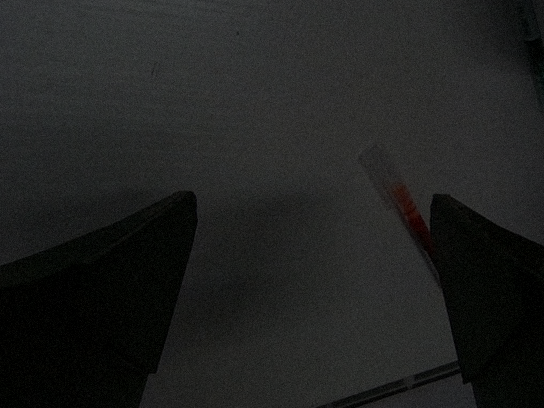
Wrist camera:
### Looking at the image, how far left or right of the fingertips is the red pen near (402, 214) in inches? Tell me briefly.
For the red pen near (402, 214): 2.1 in to the right.

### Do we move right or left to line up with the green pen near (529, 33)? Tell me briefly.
right

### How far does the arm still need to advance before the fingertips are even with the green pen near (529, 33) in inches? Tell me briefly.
About 6.1 in, forward only.

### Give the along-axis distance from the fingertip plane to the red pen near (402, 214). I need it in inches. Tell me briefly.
Approx. 2.2 in.

